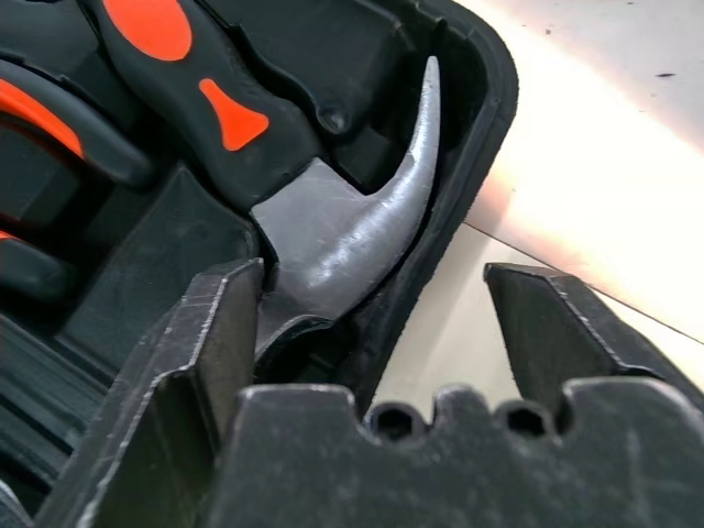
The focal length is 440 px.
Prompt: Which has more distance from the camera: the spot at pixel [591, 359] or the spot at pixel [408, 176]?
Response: The spot at pixel [408, 176] is more distant.

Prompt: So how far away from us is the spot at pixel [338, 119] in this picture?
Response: I'd estimate 0.120 m.

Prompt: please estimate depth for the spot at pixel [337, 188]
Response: 0.115 m or so.

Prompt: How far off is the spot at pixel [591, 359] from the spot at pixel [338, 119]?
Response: It's about 0.086 m.

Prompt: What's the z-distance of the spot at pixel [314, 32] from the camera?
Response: 0.121 m or so.

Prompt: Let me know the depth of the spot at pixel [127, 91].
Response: The camera is 0.124 m from the spot at pixel [127, 91].

